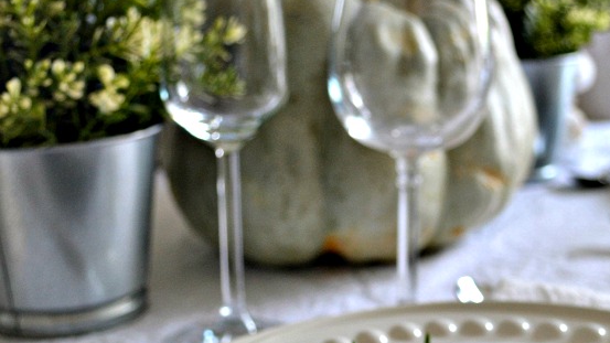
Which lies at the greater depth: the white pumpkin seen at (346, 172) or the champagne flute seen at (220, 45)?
The white pumpkin.

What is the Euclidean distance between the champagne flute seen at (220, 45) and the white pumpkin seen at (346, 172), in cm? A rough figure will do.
16 cm.

